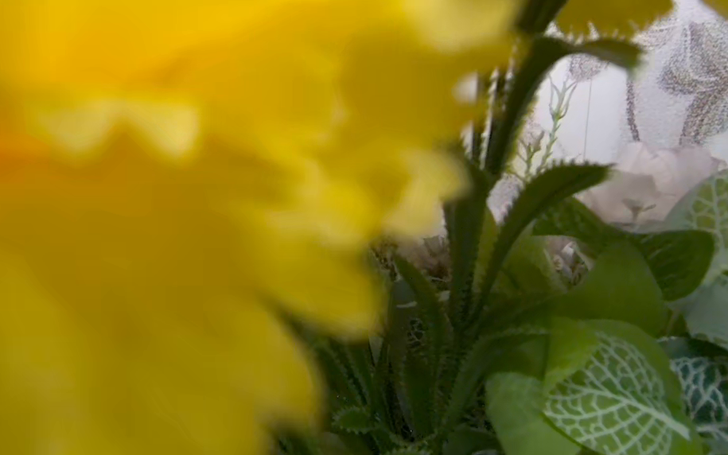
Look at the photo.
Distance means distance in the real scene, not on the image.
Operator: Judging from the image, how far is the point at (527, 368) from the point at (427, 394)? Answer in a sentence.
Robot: The distance of the point at (527, 368) from the point at (427, 394) is about 2.9 cm.
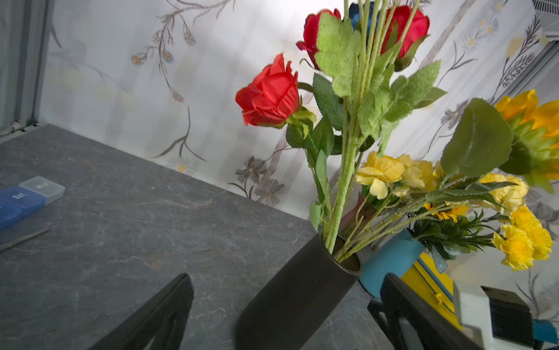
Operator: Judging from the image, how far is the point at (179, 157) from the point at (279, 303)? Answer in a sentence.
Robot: The distance of the point at (179, 157) from the point at (279, 303) is about 45.2 cm.
